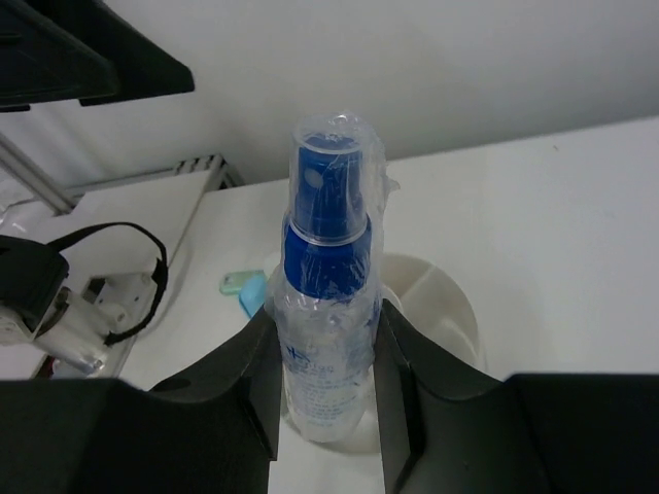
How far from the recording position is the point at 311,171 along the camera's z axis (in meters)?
0.086

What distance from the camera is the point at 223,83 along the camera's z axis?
58.2 cm

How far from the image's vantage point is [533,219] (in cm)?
40.1

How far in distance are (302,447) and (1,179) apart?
0.819 meters

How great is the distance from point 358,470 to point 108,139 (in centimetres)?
67.2

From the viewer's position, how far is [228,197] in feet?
1.935

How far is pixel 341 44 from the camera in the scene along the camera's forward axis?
1.695 feet

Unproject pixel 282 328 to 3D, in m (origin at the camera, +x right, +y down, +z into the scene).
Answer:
(-0.016, 0.022, 0.118)

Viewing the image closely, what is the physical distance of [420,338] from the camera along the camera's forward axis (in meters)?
0.105

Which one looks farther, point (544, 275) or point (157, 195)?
point (157, 195)

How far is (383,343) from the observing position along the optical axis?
0.115 metres

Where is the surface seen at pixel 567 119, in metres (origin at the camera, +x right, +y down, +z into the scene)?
(0.315, -0.180, 0.547)

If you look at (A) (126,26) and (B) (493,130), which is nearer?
(A) (126,26)

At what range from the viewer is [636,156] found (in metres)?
0.409

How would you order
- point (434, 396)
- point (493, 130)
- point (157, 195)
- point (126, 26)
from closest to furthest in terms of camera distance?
point (434, 396), point (126, 26), point (493, 130), point (157, 195)

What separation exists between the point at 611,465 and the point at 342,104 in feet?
1.958

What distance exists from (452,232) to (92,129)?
2.054ft
